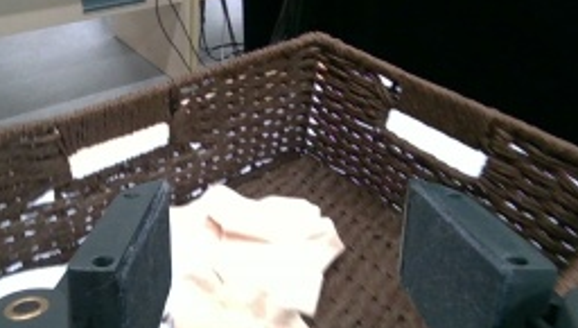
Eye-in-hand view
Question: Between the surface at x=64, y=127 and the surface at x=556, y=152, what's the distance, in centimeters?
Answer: About 30.4 cm.

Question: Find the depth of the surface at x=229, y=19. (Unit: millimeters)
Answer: Roughly 1910 mm from the viewpoint.

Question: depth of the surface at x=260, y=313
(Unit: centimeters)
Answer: About 29.7 cm from the camera.

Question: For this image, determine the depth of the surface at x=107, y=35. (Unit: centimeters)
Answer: That's 211.2 cm.

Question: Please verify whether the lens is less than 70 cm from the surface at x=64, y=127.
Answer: yes

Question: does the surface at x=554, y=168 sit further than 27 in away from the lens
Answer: no

